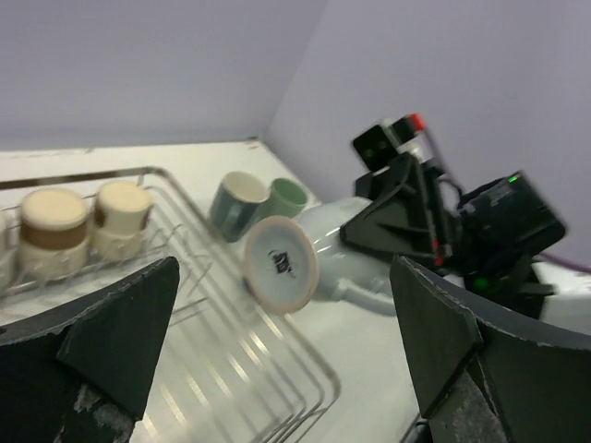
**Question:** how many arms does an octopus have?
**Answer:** eight arms

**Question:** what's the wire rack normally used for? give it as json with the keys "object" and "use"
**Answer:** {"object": "wire rack", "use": "holding dishes while they drain and dry"}

**Question:** camera to pixel [365, 256] distance pls
Measure in cm. No need to be exact.
**Answer:** 25

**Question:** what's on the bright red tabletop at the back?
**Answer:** the tabletop is actually white, and there are a couple of greenish cups at the back of it.

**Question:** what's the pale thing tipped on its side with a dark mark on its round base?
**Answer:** it's a mug.

**Question:** what is distance of the pale mug at [282, 263] to the camera
Measure in cm. No need to be exact.
**Answer:** 24

